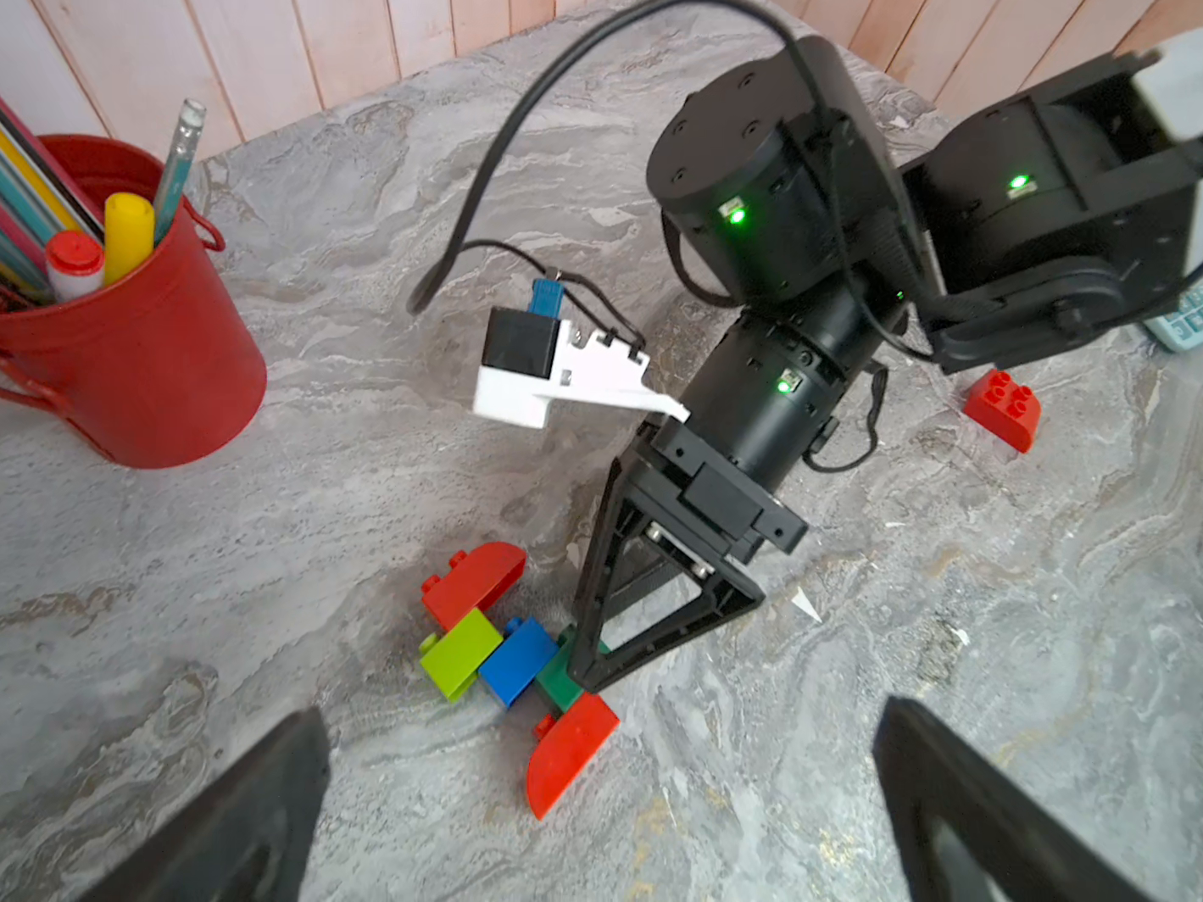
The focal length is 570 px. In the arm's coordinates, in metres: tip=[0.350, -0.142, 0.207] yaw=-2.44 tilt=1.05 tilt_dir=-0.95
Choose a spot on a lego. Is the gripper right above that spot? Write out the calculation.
Lego: pixel (501, 661)
Where the gripper would land: (546, 773)
Gap right in the picture ~ -0.022 m
Gap up in the picture ~ 0.039 m
Picture right, in the arm's axes = (cos(yaw), sin(yaw)) = (cos(-2.44), sin(-2.44)) = (-0.764, -0.645)
Picture up, in the arm's axes = (-sin(yaw), cos(yaw)) = (0.645, -0.764)
Move = gap right * picture right + gap up * picture up = -0.022 * (-0.764, -0.645) + 0.039 * (0.645, -0.764) = (0.042, -0.016) m
Goal = tip + move = (0.350, -0.142) + (0.042, -0.016) = (0.392, -0.158) m
Length of the move = sqrt(0.042**2 + (-0.016)**2) = 0.045 m
Lined up (within 0.02 m)? 0.045 >= 0.02, so no
